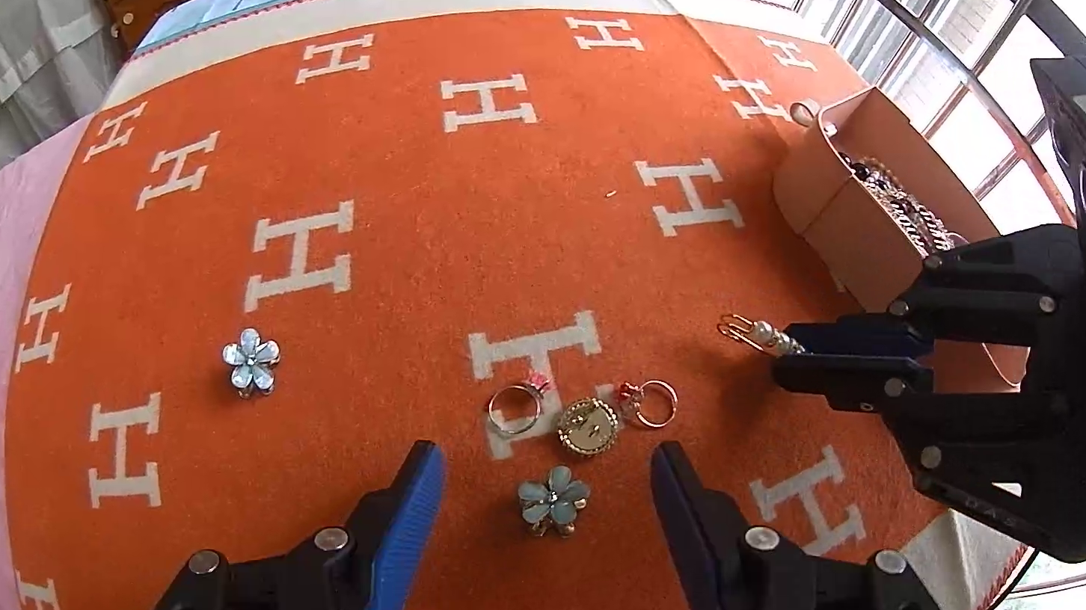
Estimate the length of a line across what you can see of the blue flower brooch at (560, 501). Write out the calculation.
Real span: about 2.1 cm
Opposite edges: (523, 520), (588, 488)
Span in pixels = sqrt((588 - 523)^2 + (520 - 488)^2) = 72 px
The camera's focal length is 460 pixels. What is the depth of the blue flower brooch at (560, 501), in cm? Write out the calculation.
Distance from the camera = focal length * real span / span in pixels = 460 * 2.1 / 72 = 13.4 cm
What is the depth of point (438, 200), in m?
0.179
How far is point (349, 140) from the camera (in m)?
0.189
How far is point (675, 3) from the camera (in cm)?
30.3
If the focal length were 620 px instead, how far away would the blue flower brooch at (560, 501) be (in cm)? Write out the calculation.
Distance from the camera = focal length * real span / span in pixels = 620 * 2.1 / 72 = 18.1 cm
